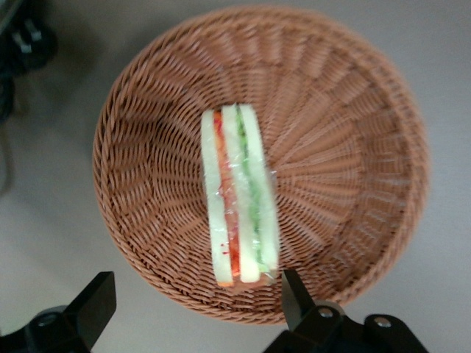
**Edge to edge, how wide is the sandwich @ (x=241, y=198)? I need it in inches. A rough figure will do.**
2

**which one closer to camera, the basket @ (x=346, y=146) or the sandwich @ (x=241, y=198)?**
sandwich

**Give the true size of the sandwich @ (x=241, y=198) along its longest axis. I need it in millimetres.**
145

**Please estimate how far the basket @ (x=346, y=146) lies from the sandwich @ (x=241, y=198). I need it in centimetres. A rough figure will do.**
13

